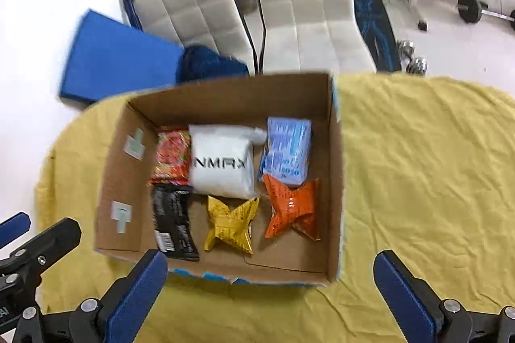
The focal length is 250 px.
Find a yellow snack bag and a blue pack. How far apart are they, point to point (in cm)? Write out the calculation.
Yellow snack bag: at (231, 226), depth ≈ 32.1 cm
Blue pack: at (285, 156), depth ≈ 33.6 cm
Gap across the image ≈ 11.7 cm
Depth gap = 33.6 - 32.1 = 1.5 cm
Distance = √(gap across the image² + depth gap²) = √(11.7² + 1.5²) = 11.8 cm
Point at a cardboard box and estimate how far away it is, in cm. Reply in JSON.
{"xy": [285, 259], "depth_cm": 33.8}
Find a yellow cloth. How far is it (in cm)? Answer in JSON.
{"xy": [447, 184], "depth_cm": 32.7}
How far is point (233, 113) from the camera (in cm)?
39.1
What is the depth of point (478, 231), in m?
0.289
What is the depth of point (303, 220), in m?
0.320
